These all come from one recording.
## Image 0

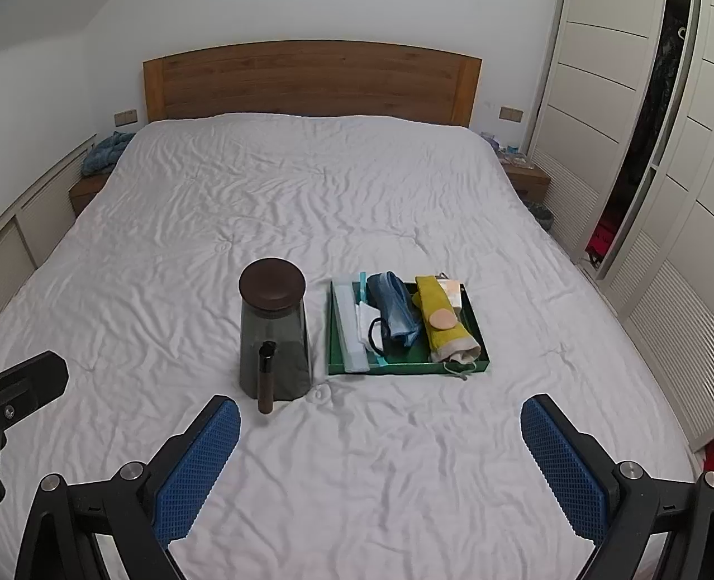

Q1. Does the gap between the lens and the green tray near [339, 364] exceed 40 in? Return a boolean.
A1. False

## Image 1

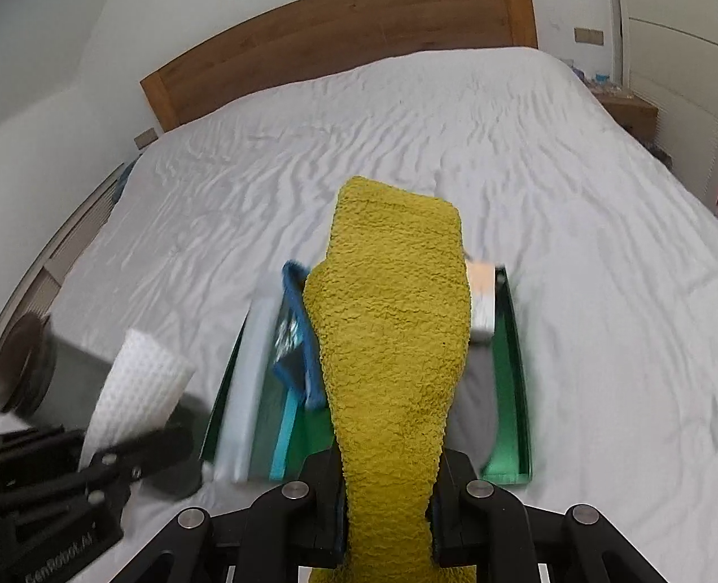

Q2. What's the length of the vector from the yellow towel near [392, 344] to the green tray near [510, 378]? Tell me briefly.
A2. About 9.2 in, straight-line.

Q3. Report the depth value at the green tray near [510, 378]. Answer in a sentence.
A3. The camera is 11.1 in from the green tray near [510, 378].

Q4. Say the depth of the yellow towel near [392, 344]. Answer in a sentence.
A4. That's 3.6 in.

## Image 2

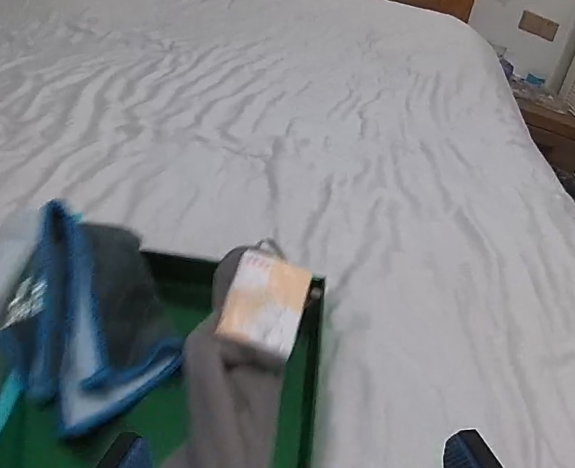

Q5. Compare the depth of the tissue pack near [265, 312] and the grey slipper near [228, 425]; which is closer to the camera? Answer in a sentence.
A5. It looks like the grey slipper is nearer.

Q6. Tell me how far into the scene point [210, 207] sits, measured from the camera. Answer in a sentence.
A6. The depth is 16.7 in.

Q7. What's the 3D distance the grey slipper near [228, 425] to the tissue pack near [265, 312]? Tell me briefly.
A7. ~2.8 in

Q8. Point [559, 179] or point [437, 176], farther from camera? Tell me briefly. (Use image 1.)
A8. Point [437, 176], I'd say.

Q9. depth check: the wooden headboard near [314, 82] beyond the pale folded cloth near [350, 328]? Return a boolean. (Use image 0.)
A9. True

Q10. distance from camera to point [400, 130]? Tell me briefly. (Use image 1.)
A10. 29.5 in or so.

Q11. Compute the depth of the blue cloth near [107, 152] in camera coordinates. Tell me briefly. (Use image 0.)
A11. 59.7 in from the camera.

